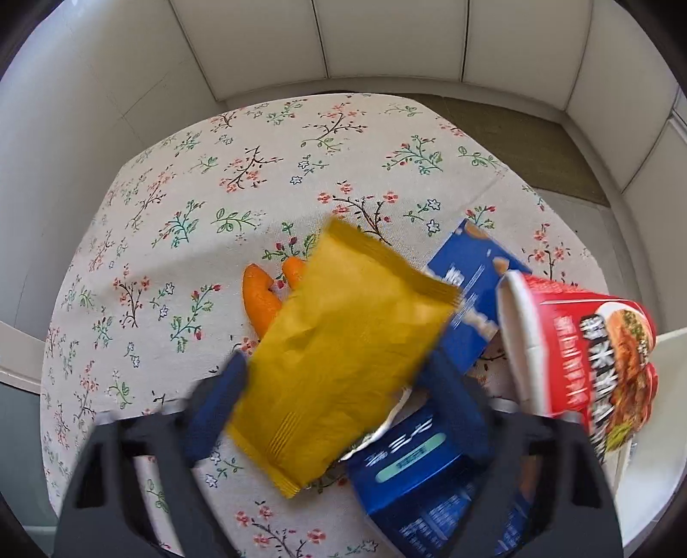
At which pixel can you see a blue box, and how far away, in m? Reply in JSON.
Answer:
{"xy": [467, 279], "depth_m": 0.126}

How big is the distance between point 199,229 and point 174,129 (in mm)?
626

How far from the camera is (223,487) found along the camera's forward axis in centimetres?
11.2

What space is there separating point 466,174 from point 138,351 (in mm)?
284

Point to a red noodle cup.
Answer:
[597, 343]

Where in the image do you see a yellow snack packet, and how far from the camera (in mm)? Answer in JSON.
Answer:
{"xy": [343, 335], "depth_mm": 99}

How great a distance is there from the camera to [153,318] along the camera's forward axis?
0.537 ft

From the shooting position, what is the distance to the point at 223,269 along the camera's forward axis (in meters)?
0.166

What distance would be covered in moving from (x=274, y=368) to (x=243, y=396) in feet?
0.071

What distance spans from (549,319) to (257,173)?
216 mm

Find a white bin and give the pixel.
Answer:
[663,378]

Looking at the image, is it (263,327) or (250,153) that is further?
(250,153)

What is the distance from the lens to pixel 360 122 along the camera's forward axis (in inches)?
8.30

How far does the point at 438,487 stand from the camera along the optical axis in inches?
2.90

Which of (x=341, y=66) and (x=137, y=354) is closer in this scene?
(x=137, y=354)

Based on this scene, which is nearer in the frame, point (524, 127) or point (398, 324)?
point (398, 324)

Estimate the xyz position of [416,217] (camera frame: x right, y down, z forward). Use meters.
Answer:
(0.050, -0.042, 0.162)

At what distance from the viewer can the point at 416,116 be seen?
206 mm

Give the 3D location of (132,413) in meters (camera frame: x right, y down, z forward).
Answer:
(-0.155, 0.098, 0.135)

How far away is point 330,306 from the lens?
0.337 ft

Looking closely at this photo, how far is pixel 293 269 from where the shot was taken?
144mm
